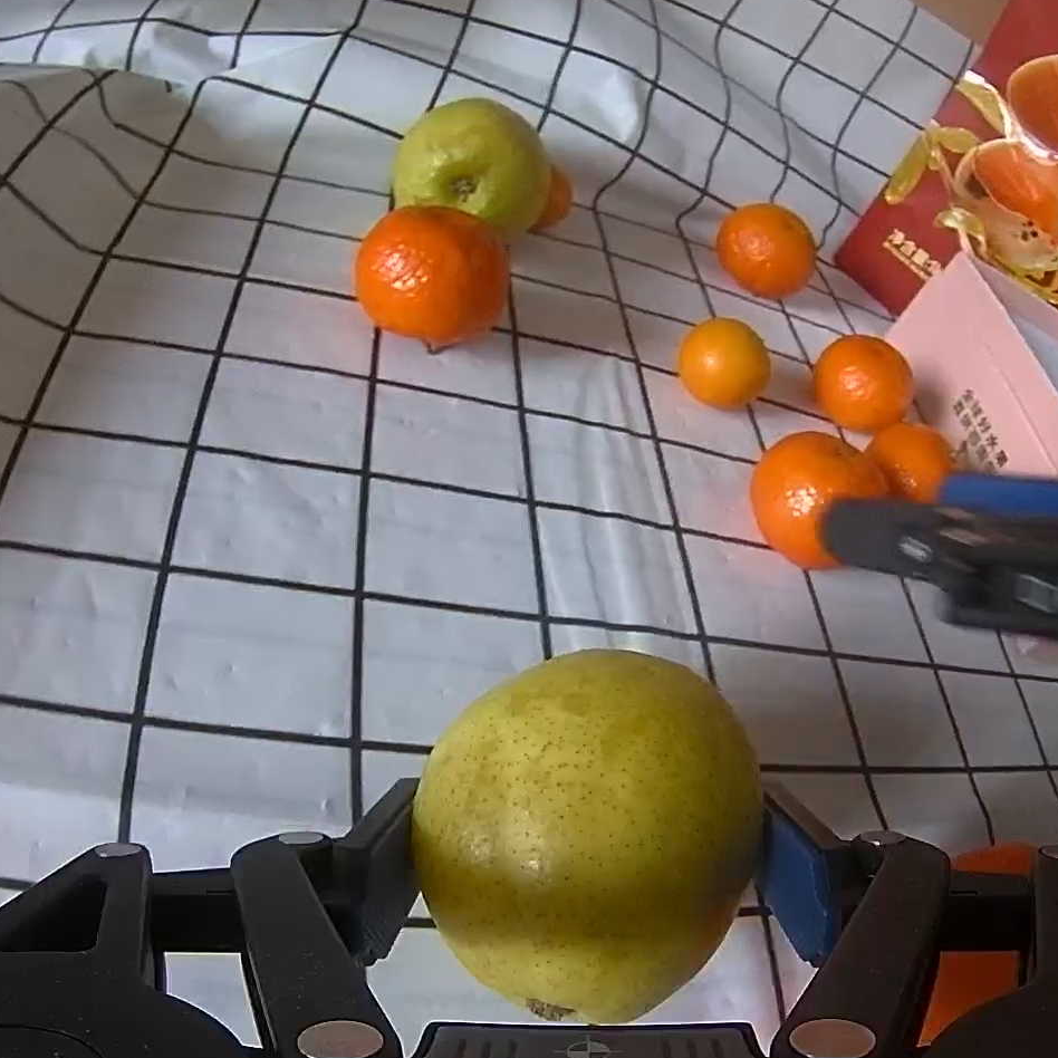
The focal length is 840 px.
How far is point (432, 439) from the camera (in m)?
0.232
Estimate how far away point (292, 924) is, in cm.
7.8
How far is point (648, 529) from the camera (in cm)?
24.7
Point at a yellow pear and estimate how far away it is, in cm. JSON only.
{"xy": [585, 839], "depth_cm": 10.9}
